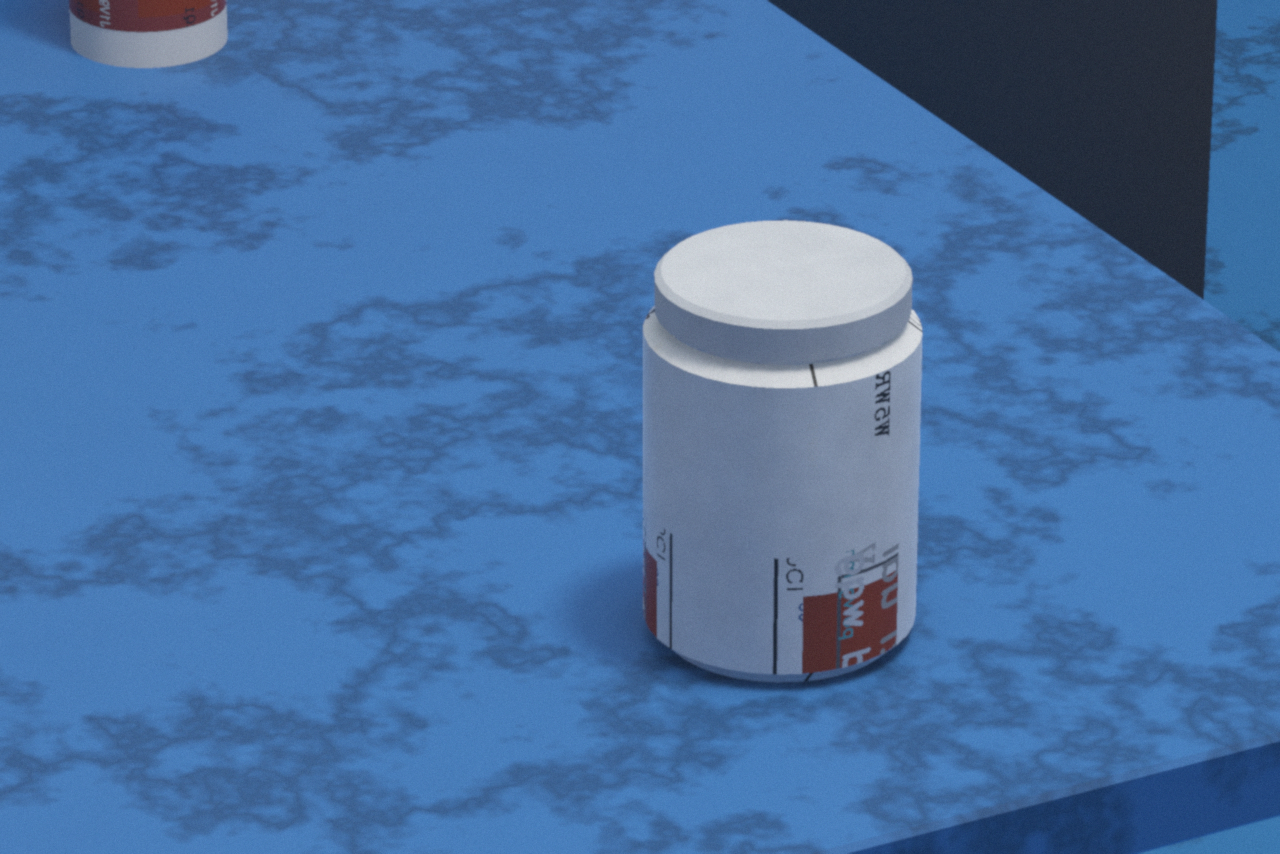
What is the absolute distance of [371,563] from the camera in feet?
6.113

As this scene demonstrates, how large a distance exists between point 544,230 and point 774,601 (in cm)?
36.6

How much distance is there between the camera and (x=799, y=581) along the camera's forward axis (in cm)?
176.8

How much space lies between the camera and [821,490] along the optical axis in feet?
5.760

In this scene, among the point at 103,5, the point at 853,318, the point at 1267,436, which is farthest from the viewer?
the point at 103,5

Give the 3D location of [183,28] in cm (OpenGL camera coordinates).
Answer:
(-17.8, 15.6, -224.6)

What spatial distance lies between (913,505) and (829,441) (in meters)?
0.053

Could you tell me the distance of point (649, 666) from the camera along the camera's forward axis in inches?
70.83

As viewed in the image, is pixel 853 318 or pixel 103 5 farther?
pixel 103 5

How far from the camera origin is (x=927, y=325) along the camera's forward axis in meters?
2.031

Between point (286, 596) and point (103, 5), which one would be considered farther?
point (103, 5)

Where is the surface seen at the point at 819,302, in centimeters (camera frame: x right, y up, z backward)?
(5.5, 3.8, -174.7)

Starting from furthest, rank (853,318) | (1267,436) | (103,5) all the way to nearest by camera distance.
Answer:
(103,5)
(1267,436)
(853,318)

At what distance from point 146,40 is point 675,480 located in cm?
54.2

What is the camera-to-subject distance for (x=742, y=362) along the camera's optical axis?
5.720 ft

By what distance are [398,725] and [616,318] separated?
0.308 meters

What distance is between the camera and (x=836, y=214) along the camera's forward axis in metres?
2.119

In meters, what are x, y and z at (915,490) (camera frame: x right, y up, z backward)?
(0.086, -0.020, -1.790)

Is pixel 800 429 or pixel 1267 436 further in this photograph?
pixel 1267 436

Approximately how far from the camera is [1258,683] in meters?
1.789

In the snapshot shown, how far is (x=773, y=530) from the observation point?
176.0 centimetres

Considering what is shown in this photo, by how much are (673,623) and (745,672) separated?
0.092ft

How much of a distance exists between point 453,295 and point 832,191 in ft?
0.549
